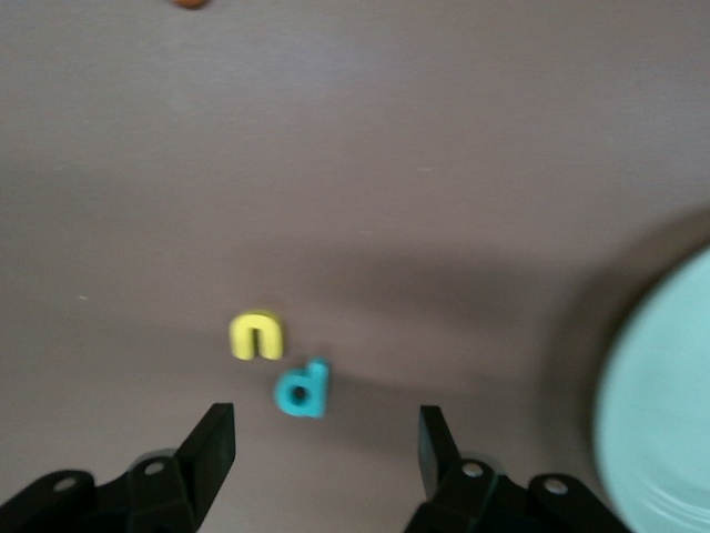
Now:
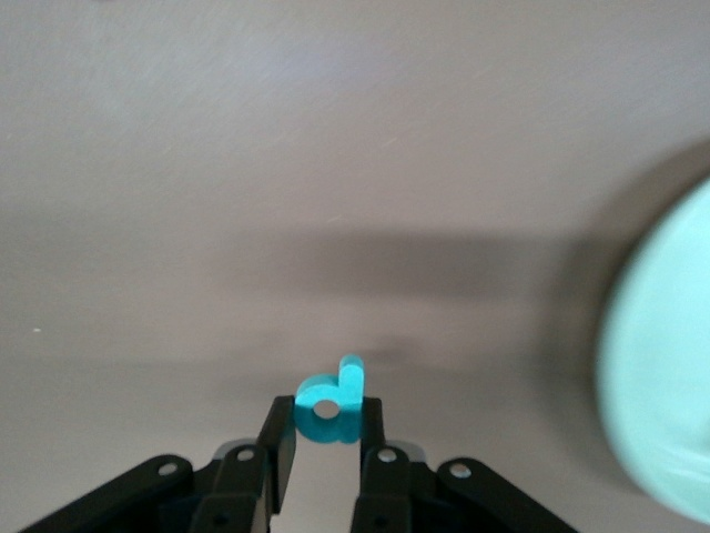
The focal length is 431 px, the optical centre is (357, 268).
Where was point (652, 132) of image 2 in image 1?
[670, 189]
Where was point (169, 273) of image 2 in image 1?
[208, 262]
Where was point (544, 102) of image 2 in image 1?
[572, 149]
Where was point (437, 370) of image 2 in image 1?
[441, 383]
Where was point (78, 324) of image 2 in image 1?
[119, 297]
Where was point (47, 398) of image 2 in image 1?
[82, 360]
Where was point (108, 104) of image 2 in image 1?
[176, 104]
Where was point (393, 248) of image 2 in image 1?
[415, 265]
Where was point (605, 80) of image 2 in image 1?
[631, 136]
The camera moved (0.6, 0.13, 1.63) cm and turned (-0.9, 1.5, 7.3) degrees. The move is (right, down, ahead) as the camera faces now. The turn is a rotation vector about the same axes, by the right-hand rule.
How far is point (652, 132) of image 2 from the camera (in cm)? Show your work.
In image 1: (670, 189)
Lens distortion: small
Corrected for the turn = (670, 189) rotated by (0.9, -1.5, -7.3) degrees = (642, 146)
Parallax in y = 146 - 132 = 14 px
Pixels from centre = 146 - 268 = -122 px
Depth = (focal length * move down - pixels from centre * move ahead) / parallax = (431 * 0.13 - (-122) * 1.63) / 14 = (56.03 - (-198.86)) / 14 = 254.89 / 14 = 18.2 cm
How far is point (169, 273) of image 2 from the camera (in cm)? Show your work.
In image 1: (208, 262)
Lens distortion: small
Corrected for the turn = (208, 262) rotated by (0.9, -1.5, -7.3) degrees = (195, 275)
Parallax in x = 195 - 169 = 26 px
Pixels from centre = 195 - 357 = -162 px
Depth = (focal length * move right - pixels from centre * move ahead) / parallax = (431 * 0.6 - (-162) * 1.63) / 26 = (258.6 - (-264.06)) / 26 = 522.66 / 26 = 20.1 cm
